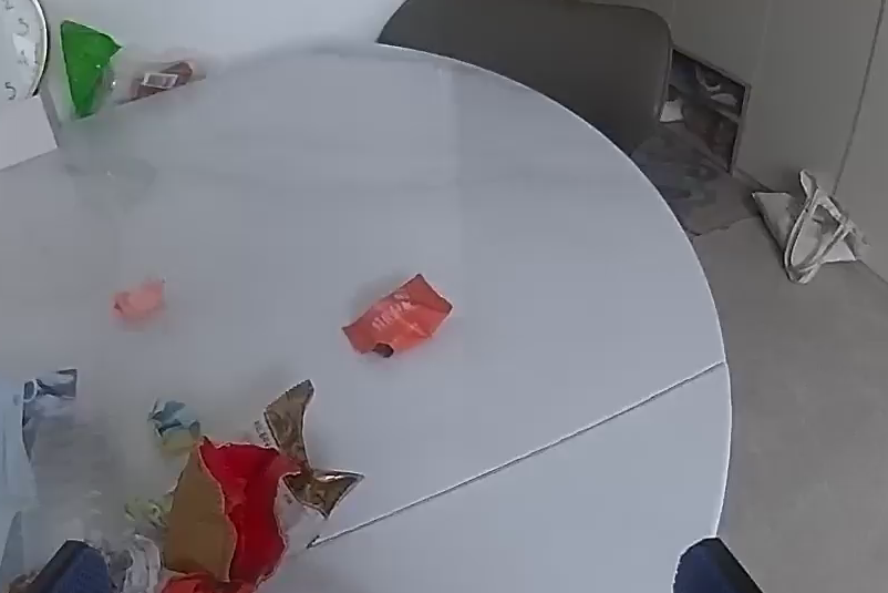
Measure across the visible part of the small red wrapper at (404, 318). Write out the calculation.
Physical span ≈ 7.4 cm
Edges: (356, 350), (440, 295)
Span in the image = √((440 − 356)² + (350 − 295)²) = 100 px
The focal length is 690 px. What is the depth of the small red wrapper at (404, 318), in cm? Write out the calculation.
Depth = focal length × physical span ÷ span in the image = 690 × 7.4 ÷ 100 = 51.1 cm
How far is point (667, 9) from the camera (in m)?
1.968
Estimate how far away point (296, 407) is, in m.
0.421
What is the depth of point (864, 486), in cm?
118.3
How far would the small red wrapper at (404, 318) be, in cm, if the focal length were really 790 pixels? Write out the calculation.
Depth = focal length × physical span ÷ span in the image = 790 × 7.4 ÷ 100 = 58.5 cm
